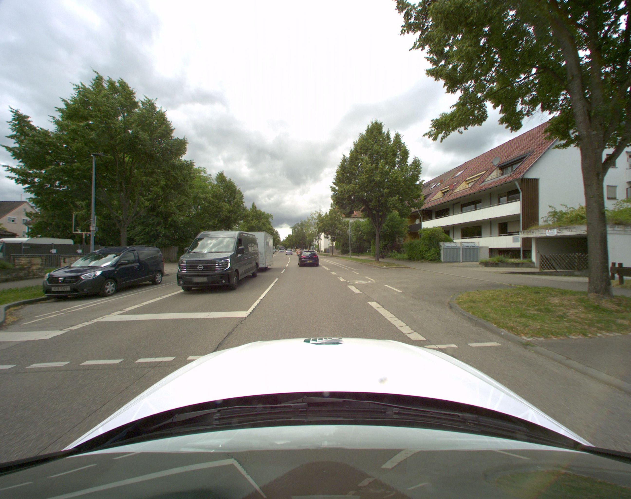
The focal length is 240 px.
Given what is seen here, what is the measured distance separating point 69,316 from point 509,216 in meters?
28.3

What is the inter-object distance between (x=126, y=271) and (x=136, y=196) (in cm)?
803

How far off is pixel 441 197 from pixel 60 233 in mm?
46177

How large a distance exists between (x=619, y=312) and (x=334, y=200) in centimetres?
1914

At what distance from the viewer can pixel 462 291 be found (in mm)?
7765

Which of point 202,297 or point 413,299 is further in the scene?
point 202,297

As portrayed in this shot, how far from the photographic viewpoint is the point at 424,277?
463 inches

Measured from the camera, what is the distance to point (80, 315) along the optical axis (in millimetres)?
5915

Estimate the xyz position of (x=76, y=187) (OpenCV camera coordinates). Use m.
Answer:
(-12.90, -3.20, 12.54)

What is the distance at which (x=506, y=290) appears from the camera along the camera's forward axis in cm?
717

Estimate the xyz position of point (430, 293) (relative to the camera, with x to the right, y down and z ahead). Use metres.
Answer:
(3.62, 1.47, 7.74)

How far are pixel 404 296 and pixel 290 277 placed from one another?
24.3ft

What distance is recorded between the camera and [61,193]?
11359mm

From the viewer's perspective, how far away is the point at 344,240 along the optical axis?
52546mm

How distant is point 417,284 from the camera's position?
968cm

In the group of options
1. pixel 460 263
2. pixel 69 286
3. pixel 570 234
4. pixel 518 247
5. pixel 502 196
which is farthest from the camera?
pixel 502 196

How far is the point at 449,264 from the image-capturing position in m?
17.5

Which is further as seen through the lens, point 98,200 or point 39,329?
point 98,200

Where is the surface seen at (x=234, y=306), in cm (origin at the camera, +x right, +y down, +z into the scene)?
(-239, 161, 663)

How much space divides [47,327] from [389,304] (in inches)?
305

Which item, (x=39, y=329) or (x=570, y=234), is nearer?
(x=39, y=329)

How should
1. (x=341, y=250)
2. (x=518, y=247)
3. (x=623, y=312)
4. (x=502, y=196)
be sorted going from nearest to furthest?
(x=623, y=312) → (x=518, y=247) → (x=502, y=196) → (x=341, y=250)

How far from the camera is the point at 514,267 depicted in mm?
16597
